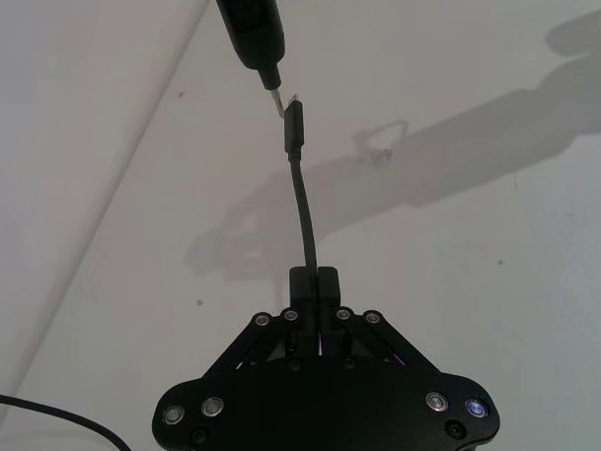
Which is the closer of the two, the point at (427,14) or the point at (64,305)?
Answer: point at (64,305)
Which is the closer of the two, the point at (271,204) or the point at (146,77)?
Answer: point at (271,204)
Which is the closer of the two, the point at (414,255) or the point at (285,173)?
Answer: point at (414,255)
Could you work out the distance between the point at (414,255) and the point at (271,204)? In cm, please.
Answer: 12.0
What's the depth to the point at (521,87)? In cm, please.
Answer: 30.9
how far is it the point at (64,305) to the point at (427,14)
In cm, please.
Answer: 44.1
Now find how far the point at (146,77) is from the point at (521,87). In cm, please.
Answer: 43.7
